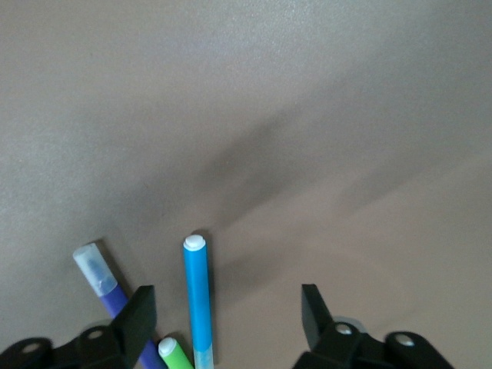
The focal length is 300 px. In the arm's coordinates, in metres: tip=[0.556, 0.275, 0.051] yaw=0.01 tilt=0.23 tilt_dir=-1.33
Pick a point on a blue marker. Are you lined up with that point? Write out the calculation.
Blue marker: pixel (197, 297)
Where the gripper would land: (227, 240)
Offset right in the image ≈ -0.023 m
Offset up in the image ≈ -0.037 m
Image right, in the arm's axes = (cos(yaw), sin(yaw)) = (cos(0.01), sin(0.01)) = (1.000, 0.010)
Image up, in the arm's axes = (-sin(yaw), cos(yaw)) = (-0.010, 1.000)
Move = offset right * image right + offset up * image up = -0.023 * (1.000, 0.010) + (-0.037) * (-0.010, 1.000) = (-0.023, -0.037) m
Target = tip + move = (0.556, 0.275) + (-0.023, -0.037) = (0.533, 0.238) m
Distance to move = sqrt((-0.023)^2 + (-0.037)^2) = 0.044 m
Lined up (within 0.02 m)? 0.044 >= 0.02, so no
